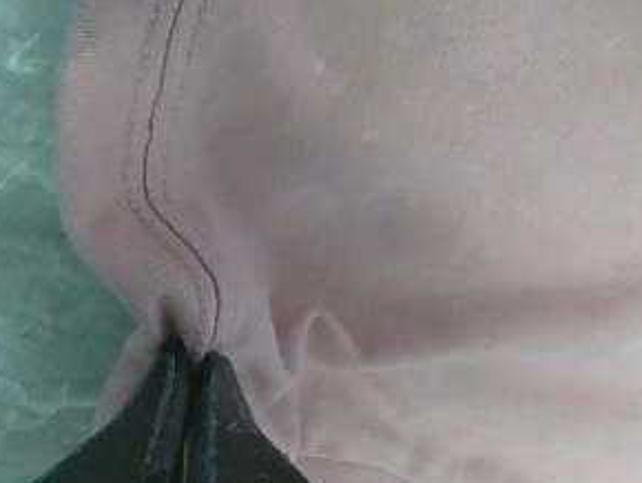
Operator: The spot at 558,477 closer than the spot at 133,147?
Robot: no
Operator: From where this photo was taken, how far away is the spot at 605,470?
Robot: 23.2 cm
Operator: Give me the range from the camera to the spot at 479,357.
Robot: 19.8 cm
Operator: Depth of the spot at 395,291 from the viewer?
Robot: 18.6 cm
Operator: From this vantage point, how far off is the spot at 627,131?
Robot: 17.7 cm
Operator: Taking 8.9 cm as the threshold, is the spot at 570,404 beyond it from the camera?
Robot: yes
